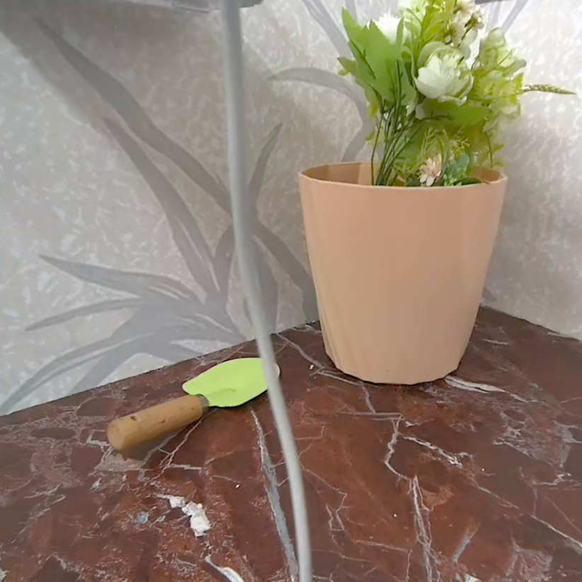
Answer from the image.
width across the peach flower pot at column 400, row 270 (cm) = 16
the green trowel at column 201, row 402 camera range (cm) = 42
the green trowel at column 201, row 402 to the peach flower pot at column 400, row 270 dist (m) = 0.21
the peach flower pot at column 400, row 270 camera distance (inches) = 16
